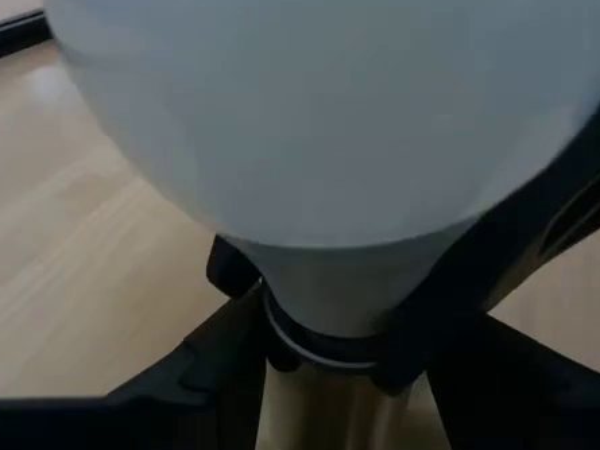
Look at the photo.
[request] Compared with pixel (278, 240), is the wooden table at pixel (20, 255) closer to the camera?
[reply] No
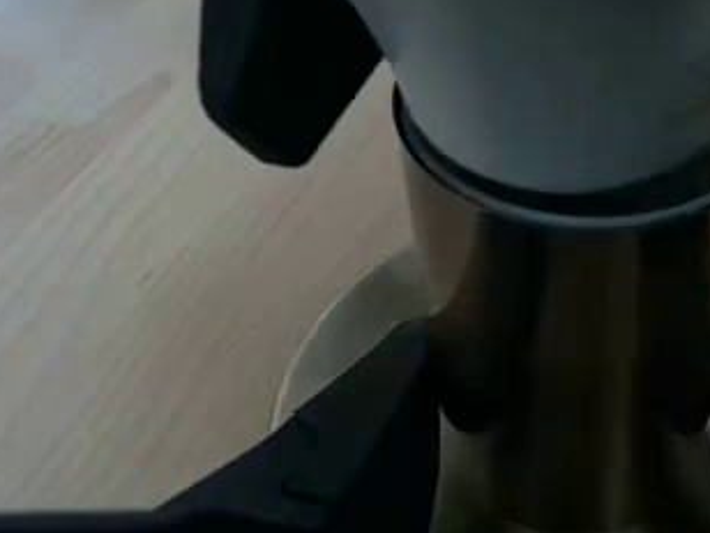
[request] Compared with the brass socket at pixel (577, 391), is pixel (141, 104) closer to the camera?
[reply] No
